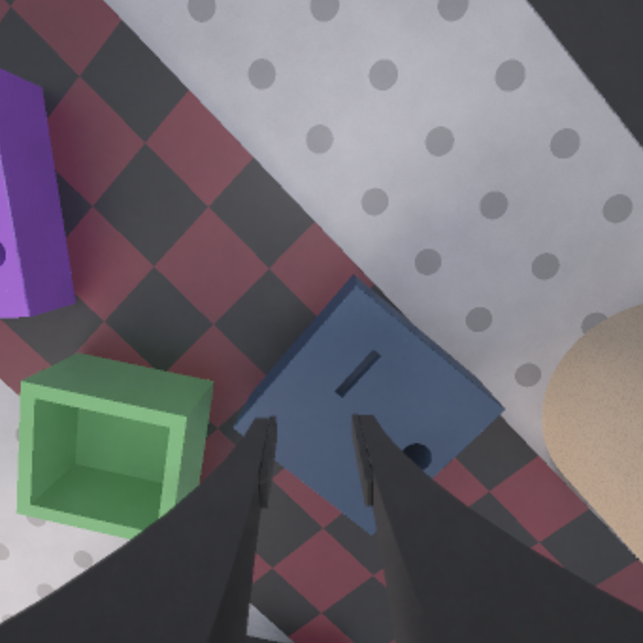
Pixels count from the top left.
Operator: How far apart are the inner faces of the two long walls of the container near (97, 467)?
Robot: Approximately 6.0cm
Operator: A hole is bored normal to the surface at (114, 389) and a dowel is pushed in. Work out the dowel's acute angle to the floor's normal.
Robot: Approximately 90°
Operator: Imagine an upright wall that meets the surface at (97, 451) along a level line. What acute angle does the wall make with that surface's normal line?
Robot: Approximately 0°
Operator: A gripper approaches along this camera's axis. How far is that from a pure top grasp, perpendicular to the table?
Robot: Approximately 14°
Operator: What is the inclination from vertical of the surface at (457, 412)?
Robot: Approximately 90°
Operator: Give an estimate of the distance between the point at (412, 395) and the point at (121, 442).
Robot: Approximately 17.0cm
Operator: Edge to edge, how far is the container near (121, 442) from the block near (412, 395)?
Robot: Approximately 2.2cm
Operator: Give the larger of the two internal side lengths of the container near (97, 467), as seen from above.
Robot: Approximately 6.7cm
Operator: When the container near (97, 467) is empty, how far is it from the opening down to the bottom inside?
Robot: Approximately 3.6cm
